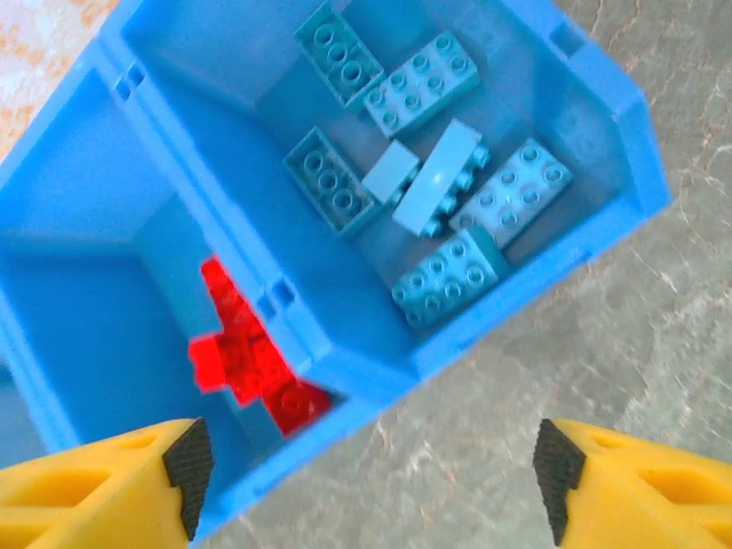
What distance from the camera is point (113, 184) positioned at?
30.3 cm

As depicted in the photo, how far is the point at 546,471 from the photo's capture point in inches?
3.52

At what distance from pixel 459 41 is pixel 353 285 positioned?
0.497ft

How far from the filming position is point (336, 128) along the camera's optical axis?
300 millimetres

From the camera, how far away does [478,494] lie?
0.894 ft

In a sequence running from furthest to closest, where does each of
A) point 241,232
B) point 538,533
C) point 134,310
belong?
point 134,310, point 538,533, point 241,232

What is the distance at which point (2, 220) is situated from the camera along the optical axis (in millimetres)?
271

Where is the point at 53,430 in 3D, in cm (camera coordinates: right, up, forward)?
(-17.2, -8.7, 24.0)

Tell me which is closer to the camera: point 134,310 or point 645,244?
point 645,244

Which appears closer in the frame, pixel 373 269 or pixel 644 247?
pixel 644 247

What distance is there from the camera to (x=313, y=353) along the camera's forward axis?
0.604 ft

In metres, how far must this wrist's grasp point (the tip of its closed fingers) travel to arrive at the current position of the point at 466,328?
0.13

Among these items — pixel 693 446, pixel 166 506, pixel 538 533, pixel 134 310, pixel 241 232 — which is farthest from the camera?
pixel 134 310

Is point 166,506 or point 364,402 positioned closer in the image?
point 166,506

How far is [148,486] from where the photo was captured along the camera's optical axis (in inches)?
2.72

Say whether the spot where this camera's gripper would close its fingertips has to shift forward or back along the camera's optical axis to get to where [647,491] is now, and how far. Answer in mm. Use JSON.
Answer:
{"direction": "back", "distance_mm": 31}

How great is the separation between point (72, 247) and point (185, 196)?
16.6cm

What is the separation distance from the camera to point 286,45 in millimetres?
293

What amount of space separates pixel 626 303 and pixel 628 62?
13.3cm

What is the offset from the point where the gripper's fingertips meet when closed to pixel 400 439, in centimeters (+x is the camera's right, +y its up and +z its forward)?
(1.9, -7.4, 19.6)

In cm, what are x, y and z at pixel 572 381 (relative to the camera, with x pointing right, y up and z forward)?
(11.5, -6.3, 25.4)

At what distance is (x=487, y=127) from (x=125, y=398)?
0.27m

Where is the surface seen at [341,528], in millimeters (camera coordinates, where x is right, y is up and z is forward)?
(-20, -177, 305)

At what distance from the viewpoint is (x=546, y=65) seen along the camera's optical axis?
6.60 inches

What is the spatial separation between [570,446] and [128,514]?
72mm

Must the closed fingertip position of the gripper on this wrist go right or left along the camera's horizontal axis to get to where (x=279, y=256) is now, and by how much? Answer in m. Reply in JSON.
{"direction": "left", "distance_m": 0.040}

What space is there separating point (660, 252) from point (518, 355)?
94mm
